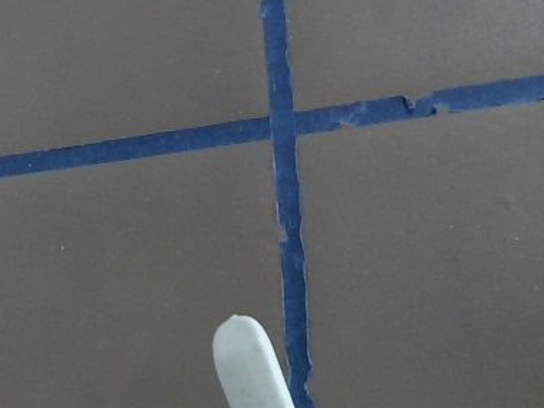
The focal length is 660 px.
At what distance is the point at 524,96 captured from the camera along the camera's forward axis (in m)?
0.255

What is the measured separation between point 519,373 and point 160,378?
0.437ft

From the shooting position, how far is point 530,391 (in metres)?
0.230

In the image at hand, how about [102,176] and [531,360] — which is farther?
[102,176]

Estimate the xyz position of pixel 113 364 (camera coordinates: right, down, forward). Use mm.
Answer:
(-65, 65, 262)

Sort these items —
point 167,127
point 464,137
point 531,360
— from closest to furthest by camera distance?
point 531,360 < point 464,137 < point 167,127

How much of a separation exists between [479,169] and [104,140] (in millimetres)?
154

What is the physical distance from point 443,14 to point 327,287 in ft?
0.380

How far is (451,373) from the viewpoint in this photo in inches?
9.30

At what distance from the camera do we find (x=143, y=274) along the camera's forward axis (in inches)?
10.57

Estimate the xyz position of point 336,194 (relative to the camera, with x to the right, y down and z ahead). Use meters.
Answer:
(0.025, -0.003, 0.260)

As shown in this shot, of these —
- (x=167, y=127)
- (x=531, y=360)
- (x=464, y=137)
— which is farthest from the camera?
(x=167, y=127)

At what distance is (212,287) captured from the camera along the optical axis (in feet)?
0.857

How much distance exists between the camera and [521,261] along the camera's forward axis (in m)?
0.241

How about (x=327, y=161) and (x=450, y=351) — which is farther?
(x=327, y=161)

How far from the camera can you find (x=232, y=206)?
0.268 m

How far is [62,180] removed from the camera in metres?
0.286

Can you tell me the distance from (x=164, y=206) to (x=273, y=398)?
0.316 ft

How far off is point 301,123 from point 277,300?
2.83 inches

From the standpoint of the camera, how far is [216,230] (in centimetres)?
26.7

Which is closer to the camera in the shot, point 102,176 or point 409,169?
point 409,169

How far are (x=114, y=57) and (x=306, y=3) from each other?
0.086m

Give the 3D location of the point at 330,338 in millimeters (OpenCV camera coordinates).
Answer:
(22, 51, 247)
